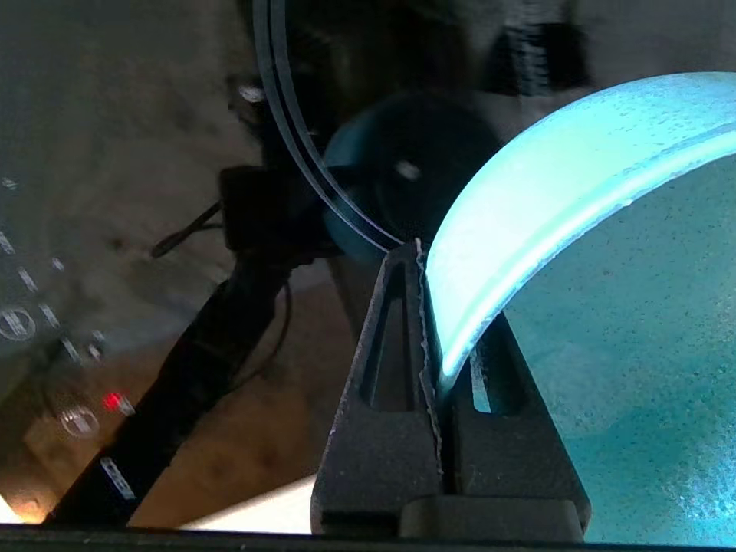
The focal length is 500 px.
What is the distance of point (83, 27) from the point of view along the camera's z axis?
160 mm

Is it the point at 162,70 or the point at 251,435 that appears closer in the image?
the point at 162,70

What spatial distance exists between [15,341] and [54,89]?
92 mm

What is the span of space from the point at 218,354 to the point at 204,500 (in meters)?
0.07

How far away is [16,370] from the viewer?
0.612 ft

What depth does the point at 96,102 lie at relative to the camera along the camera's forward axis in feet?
0.55

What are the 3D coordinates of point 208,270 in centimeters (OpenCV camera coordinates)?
(-6.2, -0.2, 19.4)

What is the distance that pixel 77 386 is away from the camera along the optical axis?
0.637 ft

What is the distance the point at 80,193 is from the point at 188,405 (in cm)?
9.4

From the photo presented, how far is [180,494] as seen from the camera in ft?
0.72

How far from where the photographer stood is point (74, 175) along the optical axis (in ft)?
0.56

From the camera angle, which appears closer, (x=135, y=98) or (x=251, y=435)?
(x=135, y=98)

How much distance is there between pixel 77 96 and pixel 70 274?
6.2cm

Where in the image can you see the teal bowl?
(652, 307)

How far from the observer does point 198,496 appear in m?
0.22

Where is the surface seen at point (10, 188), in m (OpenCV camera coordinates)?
(-0.121, -0.030, 0.168)

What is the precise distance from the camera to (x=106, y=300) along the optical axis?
0.614 ft
